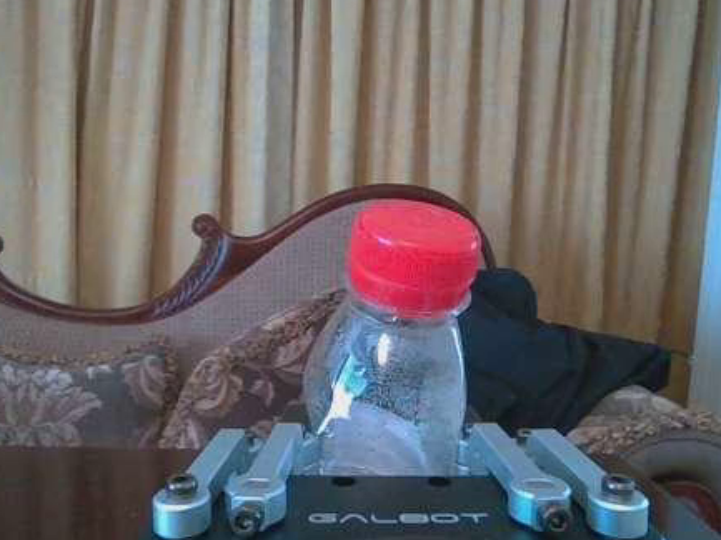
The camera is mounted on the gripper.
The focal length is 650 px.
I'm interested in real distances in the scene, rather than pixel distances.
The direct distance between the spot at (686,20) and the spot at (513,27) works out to 2ft.
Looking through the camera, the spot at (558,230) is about 8ft away.
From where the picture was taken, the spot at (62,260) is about 7ft away.
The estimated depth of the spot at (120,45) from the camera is 7ft.
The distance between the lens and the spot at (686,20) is 8ft.
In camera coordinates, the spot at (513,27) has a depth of 8ft.
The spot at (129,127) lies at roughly 7ft from the camera.
